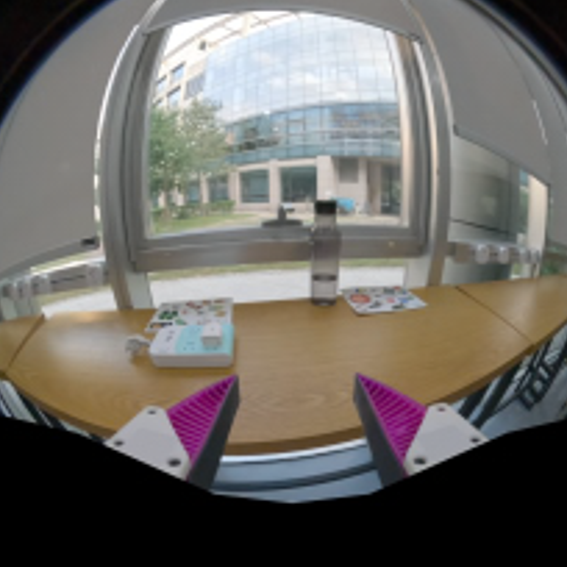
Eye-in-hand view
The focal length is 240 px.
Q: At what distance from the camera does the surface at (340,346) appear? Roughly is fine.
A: It's 0.44 metres away.
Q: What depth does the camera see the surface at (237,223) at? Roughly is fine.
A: Around 0.69 metres.
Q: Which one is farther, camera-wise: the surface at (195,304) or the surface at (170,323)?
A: That would be the surface at (195,304).
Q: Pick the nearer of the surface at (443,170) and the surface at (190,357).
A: It's the surface at (190,357).
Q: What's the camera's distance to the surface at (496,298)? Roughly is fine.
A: Its depth is about 0.56 metres.
